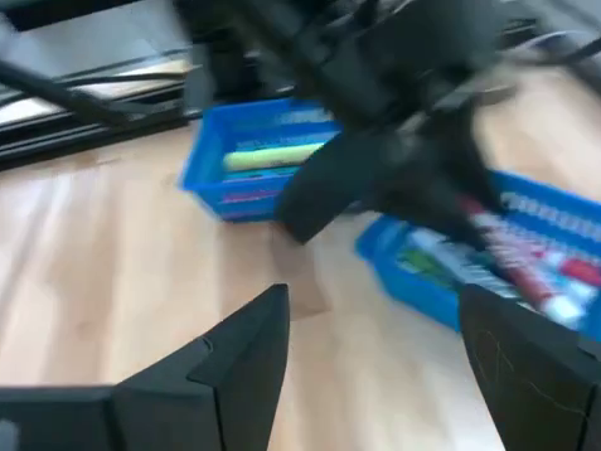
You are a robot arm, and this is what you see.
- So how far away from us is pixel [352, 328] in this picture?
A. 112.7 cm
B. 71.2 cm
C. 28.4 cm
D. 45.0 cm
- C
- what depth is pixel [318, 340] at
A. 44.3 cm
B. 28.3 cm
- B
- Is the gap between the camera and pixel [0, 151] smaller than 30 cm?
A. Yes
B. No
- B
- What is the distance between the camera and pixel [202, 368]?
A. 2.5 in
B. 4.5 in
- A
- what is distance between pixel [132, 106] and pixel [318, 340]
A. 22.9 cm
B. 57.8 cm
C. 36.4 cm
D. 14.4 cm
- C
